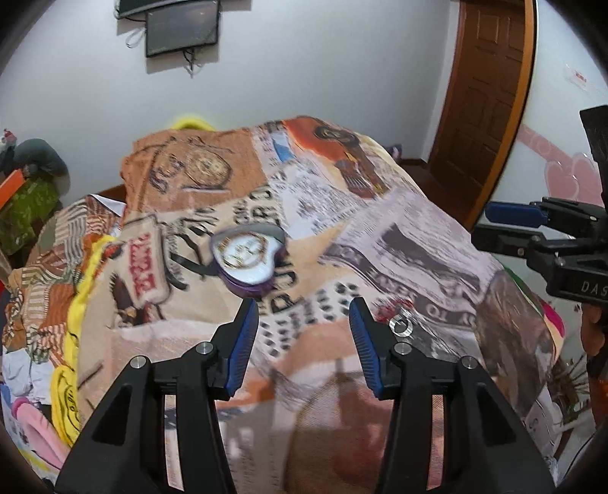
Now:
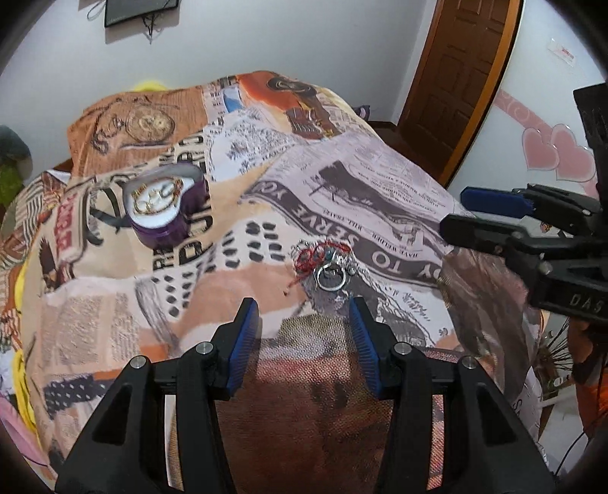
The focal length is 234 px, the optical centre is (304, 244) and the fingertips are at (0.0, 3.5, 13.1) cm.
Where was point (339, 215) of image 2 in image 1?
[401, 275]
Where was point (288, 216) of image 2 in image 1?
[365, 278]
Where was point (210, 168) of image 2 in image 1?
[285, 226]
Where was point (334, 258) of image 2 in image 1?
[402, 311]
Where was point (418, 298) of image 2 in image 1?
[458, 339]
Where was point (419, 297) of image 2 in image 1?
[459, 338]
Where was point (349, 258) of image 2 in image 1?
[411, 312]
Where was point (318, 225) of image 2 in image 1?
[386, 284]
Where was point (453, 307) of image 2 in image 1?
[483, 344]
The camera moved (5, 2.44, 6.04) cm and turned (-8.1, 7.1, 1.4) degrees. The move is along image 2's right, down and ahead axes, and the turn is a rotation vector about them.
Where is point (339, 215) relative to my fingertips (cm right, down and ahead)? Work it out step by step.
Match in image 1: (401, 275)
Lens distortion: too large to triangulate
Depth by eye ≈ 21.5 cm
Right of the camera = (x − centre x) × depth / focal length = (339 − 304) × 21.5 / 234 = 3.2 cm
Down from the camera = (y − centre y) × depth / focal length = (215 − 244) × 21.5 / 234 = -2.7 cm
From the fingertips = (right, down, depth) − fingertips = (3.2, -2.7, 21.5) − (0.0, 3.5, 13.1) = (3.2, -6.2, 8.4) cm
If I closed now, would that point be between the fingertips? no
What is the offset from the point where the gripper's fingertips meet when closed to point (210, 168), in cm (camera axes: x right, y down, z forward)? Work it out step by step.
Match in image 1: (285, 226)
Lens distortion: too large to triangulate
Depth by eye ≈ 27.8 cm
Right of the camera ≈ -12.4 cm
Down from the camera ≈ -9.9 cm
From the fingertips = (right, down, depth) − fingertips = (-12.4, -9.9, 27.8) − (0.0, 3.5, 13.1) = (-12.4, -13.4, 14.7) cm
If I closed now, would that point be between the fingertips? no
